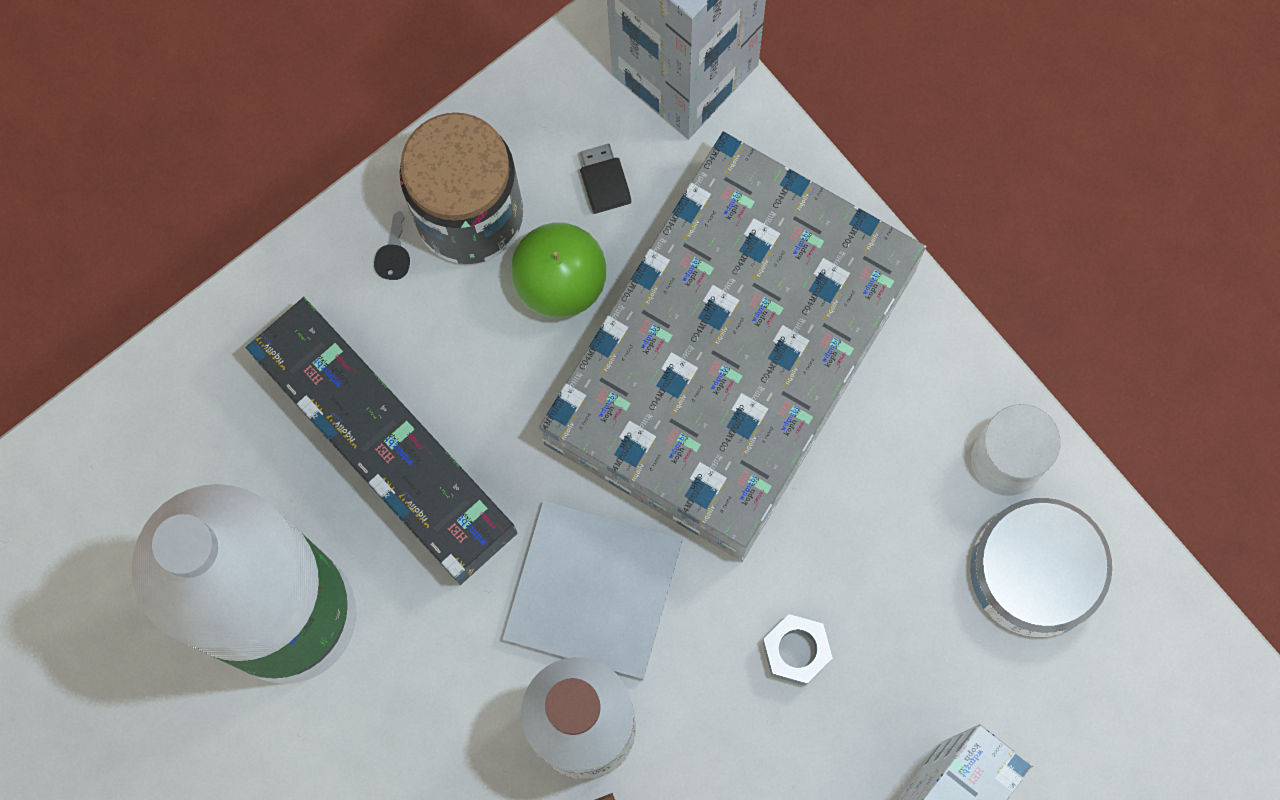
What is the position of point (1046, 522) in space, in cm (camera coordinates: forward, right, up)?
(136.7, 25.4, -7.7)

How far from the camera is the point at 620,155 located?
1.458 metres

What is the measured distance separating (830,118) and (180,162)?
697 mm

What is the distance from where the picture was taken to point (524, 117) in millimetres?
1464

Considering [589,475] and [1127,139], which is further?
[1127,139]

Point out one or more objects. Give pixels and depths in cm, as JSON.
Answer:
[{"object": "cylinder", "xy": [1015, 449], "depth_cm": 134.7}, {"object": "box", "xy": [382, 440], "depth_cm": 137.8}]

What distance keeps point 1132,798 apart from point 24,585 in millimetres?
715

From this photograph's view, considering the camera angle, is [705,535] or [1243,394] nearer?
[705,535]

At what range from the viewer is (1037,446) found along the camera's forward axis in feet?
4.421

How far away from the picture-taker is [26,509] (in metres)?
1.412

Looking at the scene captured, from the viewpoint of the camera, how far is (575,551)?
139.2 centimetres

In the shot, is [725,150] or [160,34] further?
[160,34]

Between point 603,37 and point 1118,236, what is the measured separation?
3.248 ft

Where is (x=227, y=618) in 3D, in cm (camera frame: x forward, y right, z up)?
(114.2, -21.6, -11.4)

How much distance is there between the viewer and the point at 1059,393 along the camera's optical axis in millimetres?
2274

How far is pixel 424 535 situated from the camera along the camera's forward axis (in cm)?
136.5

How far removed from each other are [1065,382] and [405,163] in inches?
43.65

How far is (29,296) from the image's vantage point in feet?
7.575
